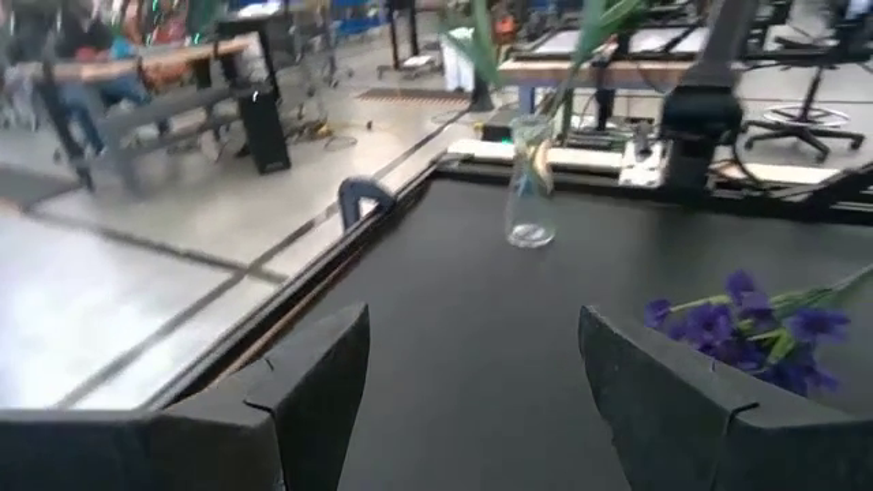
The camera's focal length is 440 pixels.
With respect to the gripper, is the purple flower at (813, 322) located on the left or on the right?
right
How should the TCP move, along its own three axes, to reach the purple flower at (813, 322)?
right: 25.5 centimetres, then down: 9.9 centimetres, then forward: 17.9 centimetres
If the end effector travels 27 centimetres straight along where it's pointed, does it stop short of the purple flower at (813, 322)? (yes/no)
no
